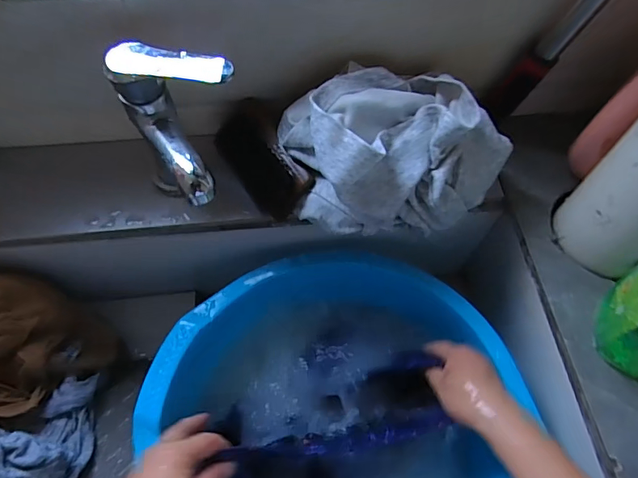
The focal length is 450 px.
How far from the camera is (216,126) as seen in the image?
1.633 ft

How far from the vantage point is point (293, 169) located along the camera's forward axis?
46.0 cm

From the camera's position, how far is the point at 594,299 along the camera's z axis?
0.453 metres

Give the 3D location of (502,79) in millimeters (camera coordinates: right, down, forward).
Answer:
(205, -179, 494)

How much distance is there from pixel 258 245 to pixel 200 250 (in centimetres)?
8.9

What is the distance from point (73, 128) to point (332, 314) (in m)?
0.371

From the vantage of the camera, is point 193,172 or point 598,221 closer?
point 193,172

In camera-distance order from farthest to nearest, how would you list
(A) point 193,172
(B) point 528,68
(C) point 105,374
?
(C) point 105,374 → (B) point 528,68 → (A) point 193,172

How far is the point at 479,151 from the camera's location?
0.446 metres

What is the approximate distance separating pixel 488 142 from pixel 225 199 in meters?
0.284

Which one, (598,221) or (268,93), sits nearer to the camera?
(598,221)

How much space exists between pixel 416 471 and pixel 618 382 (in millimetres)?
220

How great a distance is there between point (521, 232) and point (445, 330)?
0.139 metres

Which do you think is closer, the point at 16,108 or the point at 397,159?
the point at 397,159

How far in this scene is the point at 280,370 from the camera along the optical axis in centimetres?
53.6

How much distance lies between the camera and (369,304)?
1.795 ft

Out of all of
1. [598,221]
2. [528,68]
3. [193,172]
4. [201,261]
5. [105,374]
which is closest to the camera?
[193,172]

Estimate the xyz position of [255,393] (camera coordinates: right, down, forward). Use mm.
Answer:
(-73, 177, 523)

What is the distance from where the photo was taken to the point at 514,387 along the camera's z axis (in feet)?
1.463

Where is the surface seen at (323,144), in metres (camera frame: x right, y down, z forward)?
(0.005, -0.084, 0.404)

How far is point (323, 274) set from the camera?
0.556 meters

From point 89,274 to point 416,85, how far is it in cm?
47.6

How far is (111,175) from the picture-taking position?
0.521 m
